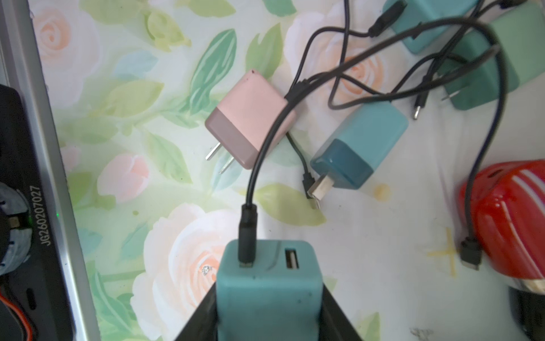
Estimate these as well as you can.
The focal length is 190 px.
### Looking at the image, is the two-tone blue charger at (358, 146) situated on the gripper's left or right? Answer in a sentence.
Relative to my fingers, the two-tone blue charger at (358, 146) is on my right.

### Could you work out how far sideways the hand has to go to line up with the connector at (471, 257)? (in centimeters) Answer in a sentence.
The arm's lateral step to align the jaws with the connector at (471, 257) is 13.4 cm to the right.

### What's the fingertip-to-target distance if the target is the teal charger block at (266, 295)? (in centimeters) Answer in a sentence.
The distance separating the teal charger block at (266, 295) from the fingertips is 2.8 cm.

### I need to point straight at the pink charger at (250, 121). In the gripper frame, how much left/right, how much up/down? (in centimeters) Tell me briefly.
Shift 1.1 cm to the left and 6.6 cm up.

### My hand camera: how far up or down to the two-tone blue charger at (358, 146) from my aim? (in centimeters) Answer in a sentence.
In the gripper frame, the vertical correction needed to align with the two-tone blue charger at (358, 146) is 5.8 cm up.

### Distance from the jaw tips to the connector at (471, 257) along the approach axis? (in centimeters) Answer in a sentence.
For the fingertips to be even with the connector at (471, 257), the arm must advance 3.0 cm.

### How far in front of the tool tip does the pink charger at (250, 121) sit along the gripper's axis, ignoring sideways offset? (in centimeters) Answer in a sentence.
Projected onto the approach axis, the distance from the fingertips to the pink charger at (250, 121) comes to 4.9 cm.

